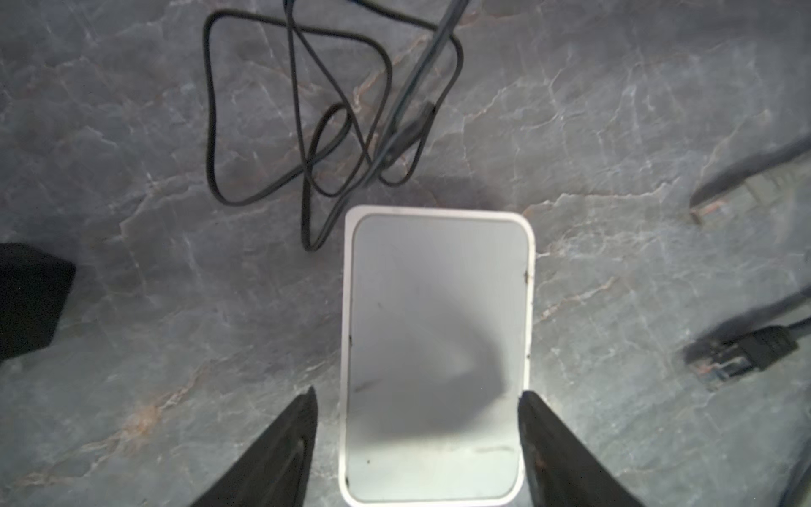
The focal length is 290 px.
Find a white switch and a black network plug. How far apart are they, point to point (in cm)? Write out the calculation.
White switch: at (438, 342), depth ≈ 10.5 cm
Black network plug: at (741, 355), depth ≈ 12.9 cm
Gap in the image plane ≈ 14.1 cm
Depth gap = 12.9 − 10.5 = 2.4 cm
Straight-line distance = √(gap in the image plane² + depth gap²) = √(14.1² + 2.4²) = 14.3 cm
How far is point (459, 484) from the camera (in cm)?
10.7
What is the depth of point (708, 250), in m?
0.136
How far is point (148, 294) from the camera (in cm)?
11.7
